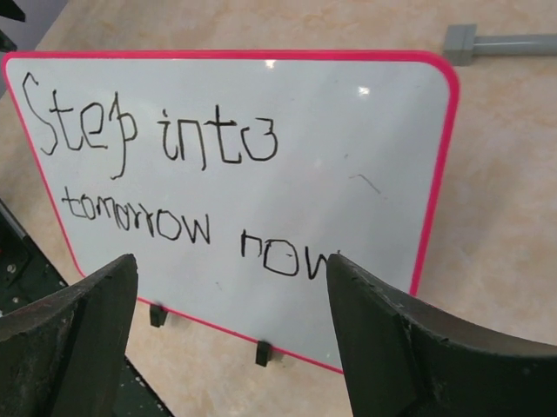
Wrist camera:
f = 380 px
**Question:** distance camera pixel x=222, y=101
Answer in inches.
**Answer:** 11.2 in

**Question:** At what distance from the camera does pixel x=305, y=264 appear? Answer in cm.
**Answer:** 32.9 cm

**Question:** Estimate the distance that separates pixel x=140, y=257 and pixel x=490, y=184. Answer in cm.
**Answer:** 39.1 cm

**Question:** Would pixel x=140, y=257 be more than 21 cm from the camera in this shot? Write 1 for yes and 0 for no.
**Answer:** 1

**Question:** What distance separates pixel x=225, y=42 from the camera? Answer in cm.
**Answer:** 57.4 cm

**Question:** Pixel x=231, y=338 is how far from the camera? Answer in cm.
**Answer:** 45.3 cm

